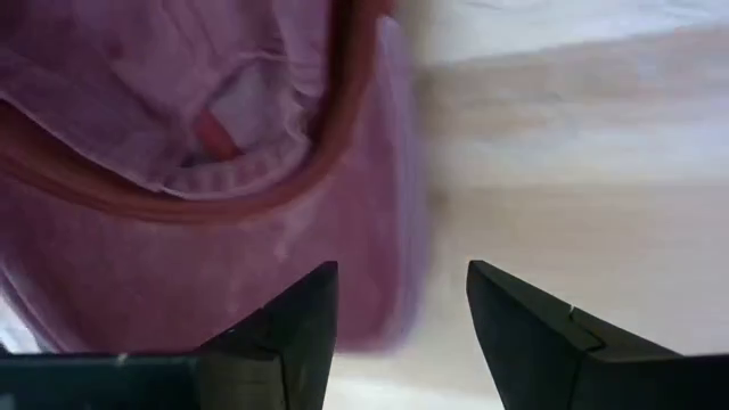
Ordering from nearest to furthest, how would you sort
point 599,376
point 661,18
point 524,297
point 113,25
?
1. point 599,376
2. point 524,297
3. point 661,18
4. point 113,25

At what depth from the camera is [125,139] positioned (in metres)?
0.186

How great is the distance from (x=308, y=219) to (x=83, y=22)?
0.471 ft

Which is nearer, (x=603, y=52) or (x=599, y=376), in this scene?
(x=599, y=376)

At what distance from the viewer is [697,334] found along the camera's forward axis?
0.135m

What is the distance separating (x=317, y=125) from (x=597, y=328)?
4.98 inches

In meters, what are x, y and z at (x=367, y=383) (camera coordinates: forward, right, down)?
(0.193, 0.000, 0.092)

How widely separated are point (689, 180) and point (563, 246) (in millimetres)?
46

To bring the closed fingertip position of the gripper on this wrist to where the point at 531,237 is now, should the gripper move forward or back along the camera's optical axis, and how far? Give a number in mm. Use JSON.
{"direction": "forward", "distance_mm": 38}

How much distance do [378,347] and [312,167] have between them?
0.095 meters

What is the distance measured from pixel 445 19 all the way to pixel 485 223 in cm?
8.2

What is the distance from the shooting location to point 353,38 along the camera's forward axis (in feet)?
0.471

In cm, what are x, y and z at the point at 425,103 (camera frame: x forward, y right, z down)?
(15.0, 2.4, -4.3)

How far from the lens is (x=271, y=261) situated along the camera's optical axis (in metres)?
0.189

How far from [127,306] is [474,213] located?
0.683 ft

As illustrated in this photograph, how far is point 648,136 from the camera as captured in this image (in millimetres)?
126

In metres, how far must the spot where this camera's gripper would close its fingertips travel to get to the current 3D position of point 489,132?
0.071

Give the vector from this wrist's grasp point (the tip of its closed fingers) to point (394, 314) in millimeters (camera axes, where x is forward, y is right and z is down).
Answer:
(66, 3, 31)

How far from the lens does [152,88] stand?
17.6 cm

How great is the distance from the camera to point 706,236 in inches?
5.00

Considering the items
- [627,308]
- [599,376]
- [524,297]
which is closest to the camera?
[599,376]

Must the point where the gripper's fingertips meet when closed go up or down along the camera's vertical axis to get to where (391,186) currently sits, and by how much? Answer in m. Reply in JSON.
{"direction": "up", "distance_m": 0.029}

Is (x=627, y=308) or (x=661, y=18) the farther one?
(x=627, y=308)

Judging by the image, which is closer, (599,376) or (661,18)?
(599,376)

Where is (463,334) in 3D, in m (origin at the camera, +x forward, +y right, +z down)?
(0.168, 0.044, 0.057)

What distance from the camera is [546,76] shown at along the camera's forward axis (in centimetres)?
13.3

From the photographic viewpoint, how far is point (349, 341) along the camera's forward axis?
189mm
